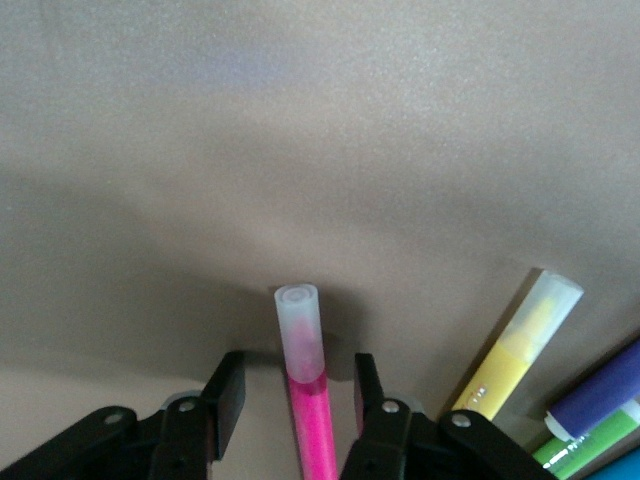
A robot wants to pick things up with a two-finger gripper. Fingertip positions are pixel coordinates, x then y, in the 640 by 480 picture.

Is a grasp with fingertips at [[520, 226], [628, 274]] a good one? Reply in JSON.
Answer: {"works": false, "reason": "misses"}

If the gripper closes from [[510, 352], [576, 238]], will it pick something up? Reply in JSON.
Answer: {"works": false, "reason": "finger_hits_object"}

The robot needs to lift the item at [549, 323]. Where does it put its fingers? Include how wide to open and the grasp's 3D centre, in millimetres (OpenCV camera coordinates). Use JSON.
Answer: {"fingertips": [[464, 327], [557, 348]], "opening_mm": 45, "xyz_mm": [78, 39, 158]}

